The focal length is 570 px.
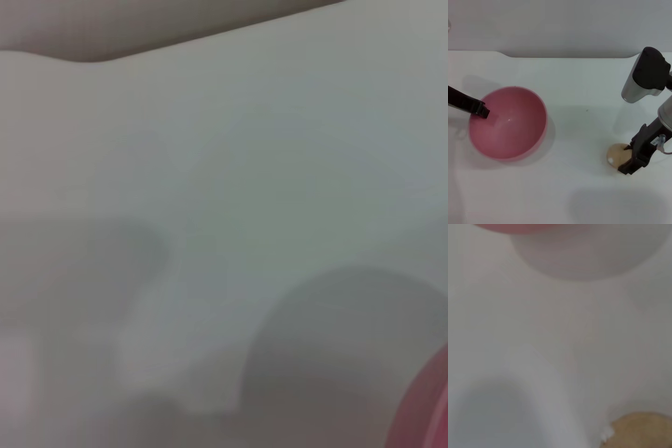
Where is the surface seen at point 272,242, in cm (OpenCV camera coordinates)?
(2.6, 1.0, 30.7)

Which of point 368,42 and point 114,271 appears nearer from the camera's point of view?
point 114,271

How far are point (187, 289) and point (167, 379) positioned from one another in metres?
0.04

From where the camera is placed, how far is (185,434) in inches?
10.04

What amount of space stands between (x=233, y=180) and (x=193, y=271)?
0.06 m

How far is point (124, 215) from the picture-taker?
0.973 ft

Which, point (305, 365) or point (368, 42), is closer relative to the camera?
point (305, 365)

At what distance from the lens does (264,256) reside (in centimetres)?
30.2

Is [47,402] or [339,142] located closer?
[47,402]

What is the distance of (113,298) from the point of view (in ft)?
0.91

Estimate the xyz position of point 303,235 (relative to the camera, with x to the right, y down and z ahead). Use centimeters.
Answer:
(4.4, 0.6, 31.3)

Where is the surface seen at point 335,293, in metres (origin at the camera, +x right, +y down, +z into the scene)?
(0.059, 0.037, 0.301)

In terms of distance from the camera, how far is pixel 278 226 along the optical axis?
0.31m

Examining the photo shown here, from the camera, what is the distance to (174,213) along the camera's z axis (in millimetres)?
303

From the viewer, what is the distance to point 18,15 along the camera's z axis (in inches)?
12.06

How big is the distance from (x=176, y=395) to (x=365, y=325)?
10.5cm

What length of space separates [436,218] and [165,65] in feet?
0.61

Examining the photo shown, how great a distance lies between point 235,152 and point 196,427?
0.15m

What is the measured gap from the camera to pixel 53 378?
0.26 m

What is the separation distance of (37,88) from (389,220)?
0.21 metres

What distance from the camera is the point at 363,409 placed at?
276 millimetres
